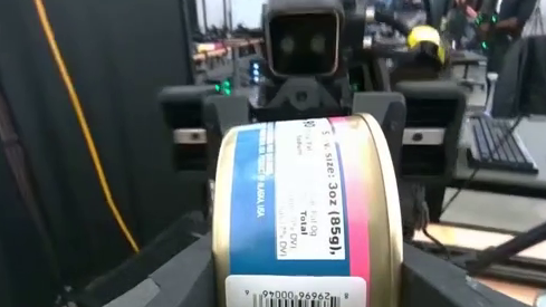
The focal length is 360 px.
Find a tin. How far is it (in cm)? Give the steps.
Position in the image: (308, 217)
Endpoints: (212, 247), (401, 247)
Size in the image = 401 - 212 = 189 px
Real size ≈ 4.5 cm
Depth = focal length * real size / size in the image = 360 * 4.5 / 189 = 8.6 cm
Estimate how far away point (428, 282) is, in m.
0.07
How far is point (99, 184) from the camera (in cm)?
176.5
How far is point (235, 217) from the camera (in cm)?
9.0
